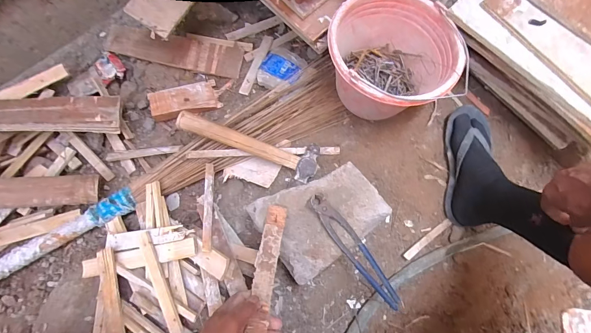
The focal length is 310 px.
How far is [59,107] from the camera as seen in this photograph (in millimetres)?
643

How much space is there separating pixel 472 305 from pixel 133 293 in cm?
66.1

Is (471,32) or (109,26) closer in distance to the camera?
(471,32)

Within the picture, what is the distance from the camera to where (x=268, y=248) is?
19.53 inches

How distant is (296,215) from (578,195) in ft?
1.231

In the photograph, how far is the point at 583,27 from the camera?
60.2 centimetres

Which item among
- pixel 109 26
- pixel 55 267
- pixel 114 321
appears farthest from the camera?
pixel 109 26

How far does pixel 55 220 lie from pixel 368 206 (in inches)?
24.10

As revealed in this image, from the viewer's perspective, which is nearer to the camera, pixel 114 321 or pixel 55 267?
pixel 114 321

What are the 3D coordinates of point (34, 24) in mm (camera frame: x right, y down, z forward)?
(-556, -304, 665)

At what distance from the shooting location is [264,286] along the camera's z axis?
1.520ft

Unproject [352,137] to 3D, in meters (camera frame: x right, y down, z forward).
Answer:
(0.129, -0.066, 0.711)

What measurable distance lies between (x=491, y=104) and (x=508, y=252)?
343 millimetres

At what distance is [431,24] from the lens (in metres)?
0.639

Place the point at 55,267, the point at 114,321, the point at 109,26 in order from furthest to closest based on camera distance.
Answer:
the point at 109,26 > the point at 55,267 > the point at 114,321

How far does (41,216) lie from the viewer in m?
0.603

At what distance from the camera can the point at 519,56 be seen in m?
0.594

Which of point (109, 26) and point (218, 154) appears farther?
point (109, 26)

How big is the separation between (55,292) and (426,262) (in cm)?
73.0

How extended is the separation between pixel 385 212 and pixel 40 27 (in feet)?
2.666

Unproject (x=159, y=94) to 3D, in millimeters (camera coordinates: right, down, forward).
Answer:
(-303, -159, 695)

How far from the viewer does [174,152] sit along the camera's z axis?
0.643 m

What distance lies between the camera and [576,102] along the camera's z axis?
583mm
